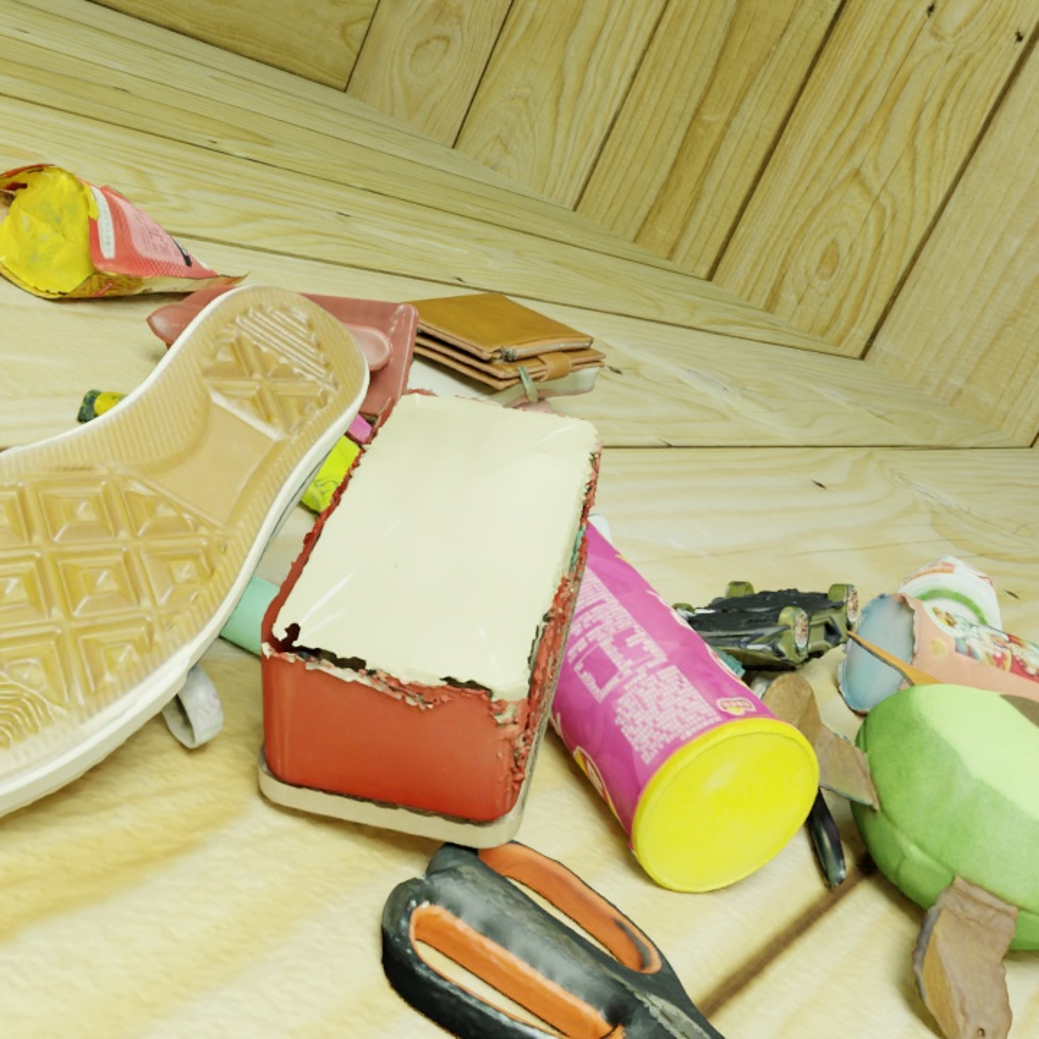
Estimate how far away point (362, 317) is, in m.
0.699
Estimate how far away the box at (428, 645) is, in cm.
44.5
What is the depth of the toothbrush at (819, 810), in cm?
58.9
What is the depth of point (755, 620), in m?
0.661
